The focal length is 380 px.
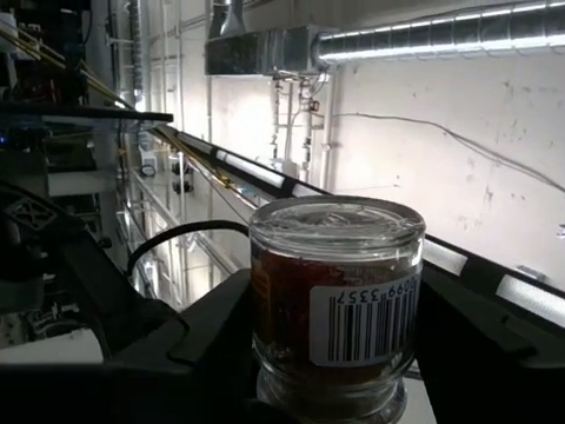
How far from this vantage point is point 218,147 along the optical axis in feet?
7.925

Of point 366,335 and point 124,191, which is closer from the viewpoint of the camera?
point 366,335

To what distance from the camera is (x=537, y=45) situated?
4.180 ft

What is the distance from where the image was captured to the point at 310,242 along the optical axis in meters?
0.078

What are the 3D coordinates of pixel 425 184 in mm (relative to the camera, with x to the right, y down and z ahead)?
(735, -142, 1938)

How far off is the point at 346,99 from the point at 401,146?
493 millimetres

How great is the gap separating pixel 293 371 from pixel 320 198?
4.7 cm

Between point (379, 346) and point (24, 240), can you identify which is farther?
point (24, 240)

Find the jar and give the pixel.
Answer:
(337, 307)

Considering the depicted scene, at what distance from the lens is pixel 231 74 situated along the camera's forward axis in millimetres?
2845

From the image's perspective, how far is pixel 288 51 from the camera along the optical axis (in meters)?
2.277

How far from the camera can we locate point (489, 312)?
0.075 meters

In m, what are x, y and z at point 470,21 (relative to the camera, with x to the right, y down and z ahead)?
(0.714, -0.723, 1.425)

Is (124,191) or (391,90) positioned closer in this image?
(391,90)

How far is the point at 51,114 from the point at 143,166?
4.464 meters

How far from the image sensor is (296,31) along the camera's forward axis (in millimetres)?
2202

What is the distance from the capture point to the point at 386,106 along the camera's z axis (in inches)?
81.25

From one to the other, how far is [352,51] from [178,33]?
100.39 inches
